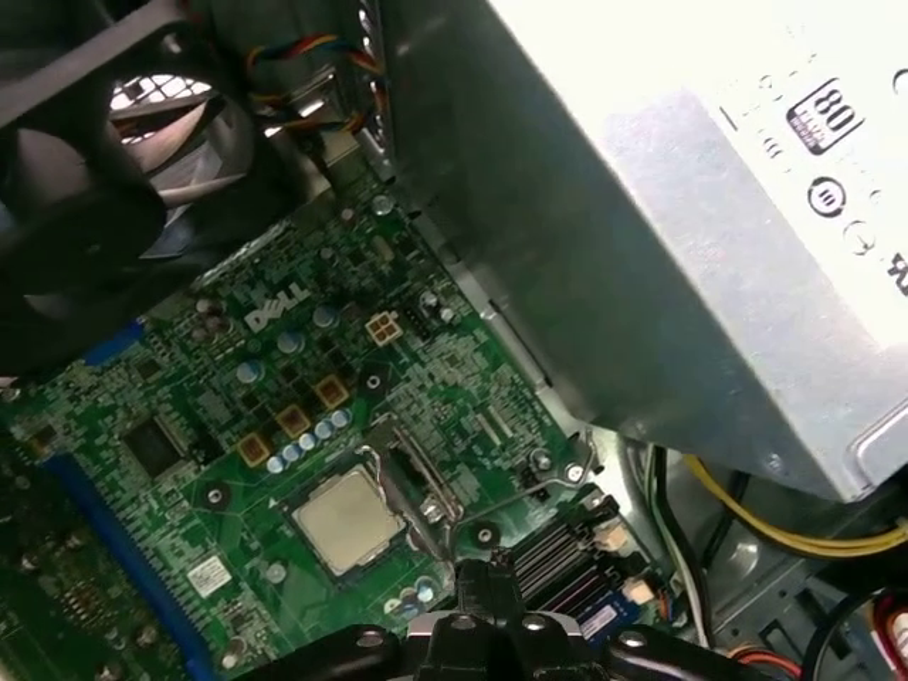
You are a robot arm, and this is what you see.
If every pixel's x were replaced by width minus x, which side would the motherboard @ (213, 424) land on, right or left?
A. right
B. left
A

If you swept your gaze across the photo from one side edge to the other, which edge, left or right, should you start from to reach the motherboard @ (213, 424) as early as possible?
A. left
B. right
A

